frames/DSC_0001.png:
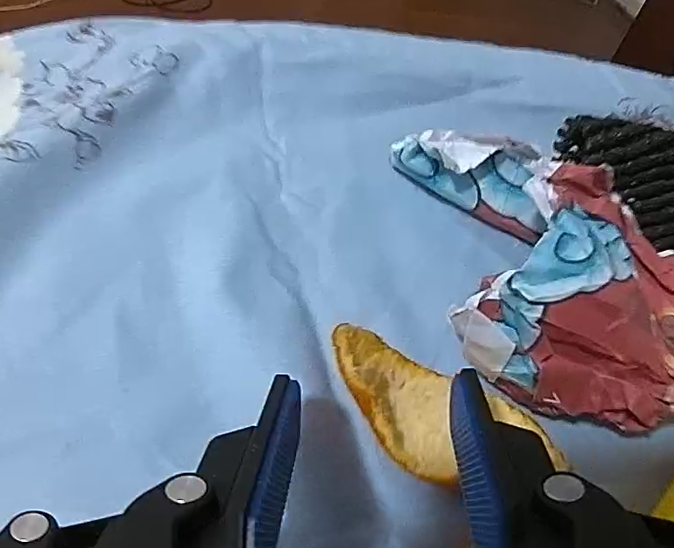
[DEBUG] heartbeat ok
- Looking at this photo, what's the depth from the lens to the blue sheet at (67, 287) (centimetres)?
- 14.6 centimetres
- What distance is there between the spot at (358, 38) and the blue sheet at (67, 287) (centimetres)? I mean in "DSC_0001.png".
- 16.5 centimetres
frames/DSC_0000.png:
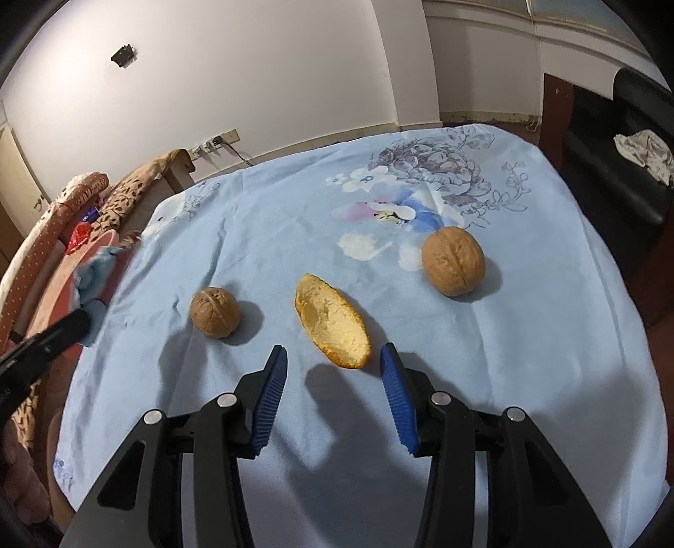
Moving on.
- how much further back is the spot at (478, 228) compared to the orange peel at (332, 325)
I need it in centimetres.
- 3.1 centimetres
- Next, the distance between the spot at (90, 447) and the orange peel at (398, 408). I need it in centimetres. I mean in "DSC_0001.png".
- 8.1 centimetres
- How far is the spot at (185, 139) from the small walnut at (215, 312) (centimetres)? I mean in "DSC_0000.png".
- 180.0 centimetres
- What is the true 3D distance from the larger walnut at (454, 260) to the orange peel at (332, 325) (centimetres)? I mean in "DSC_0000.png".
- 7.1 centimetres
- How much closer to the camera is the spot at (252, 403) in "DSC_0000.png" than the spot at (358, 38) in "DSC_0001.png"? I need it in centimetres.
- 15.1 centimetres
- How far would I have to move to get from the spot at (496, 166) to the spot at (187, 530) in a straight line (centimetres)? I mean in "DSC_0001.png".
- 15.2 centimetres
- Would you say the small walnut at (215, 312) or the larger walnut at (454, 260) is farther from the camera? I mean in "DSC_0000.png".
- the small walnut
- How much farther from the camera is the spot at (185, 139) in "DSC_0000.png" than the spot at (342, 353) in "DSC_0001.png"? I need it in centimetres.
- 118.5 centimetres
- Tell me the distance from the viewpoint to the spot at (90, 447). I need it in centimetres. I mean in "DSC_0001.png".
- 12.3 centimetres
